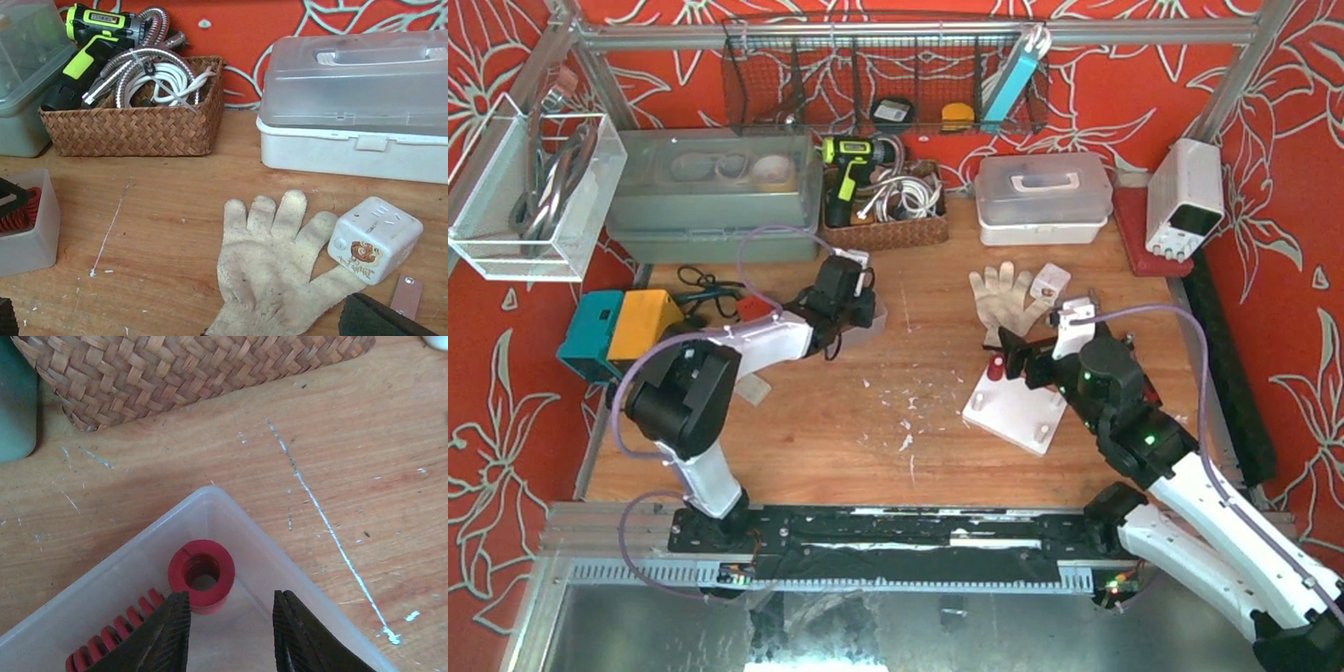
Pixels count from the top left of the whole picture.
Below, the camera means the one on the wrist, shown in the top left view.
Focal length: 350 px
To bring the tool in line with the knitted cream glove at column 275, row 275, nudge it right.
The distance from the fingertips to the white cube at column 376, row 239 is 11.0 inches.
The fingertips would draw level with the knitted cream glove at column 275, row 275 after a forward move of 8.3 inches.
